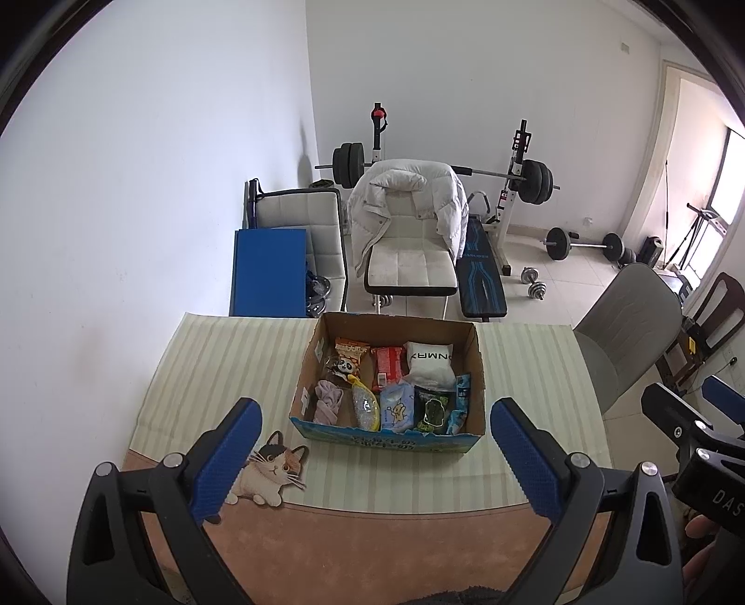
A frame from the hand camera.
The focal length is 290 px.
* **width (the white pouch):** 0.087 meters
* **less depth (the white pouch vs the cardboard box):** The cardboard box
